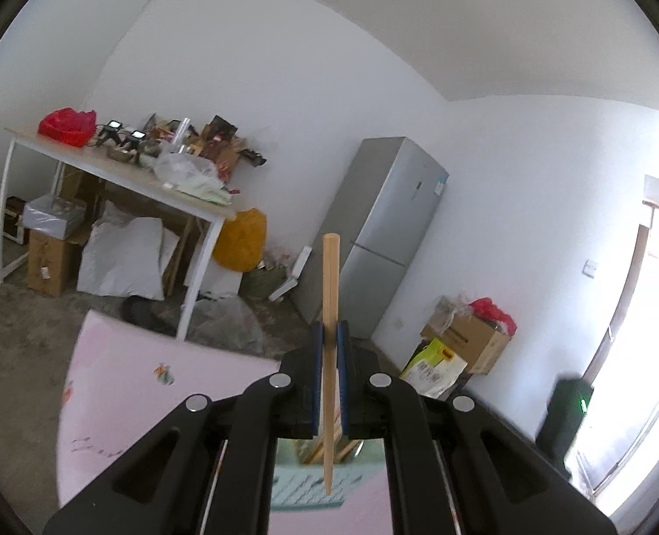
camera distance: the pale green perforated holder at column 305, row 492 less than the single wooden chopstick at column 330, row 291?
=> No
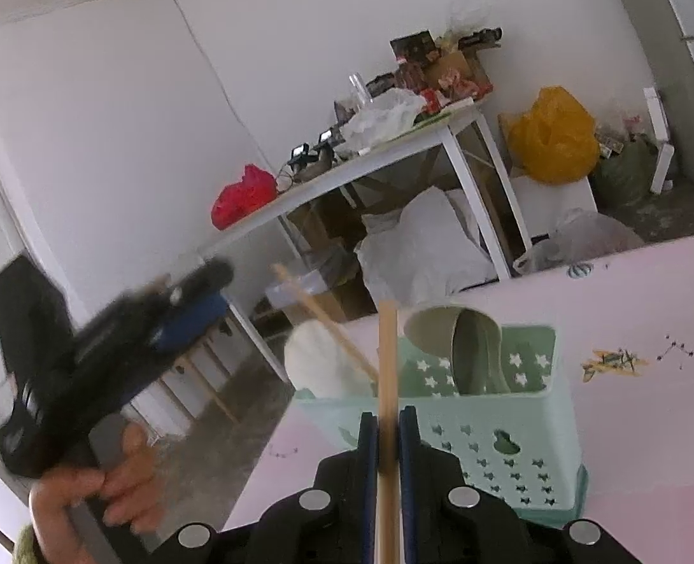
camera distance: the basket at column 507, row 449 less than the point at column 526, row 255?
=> Yes
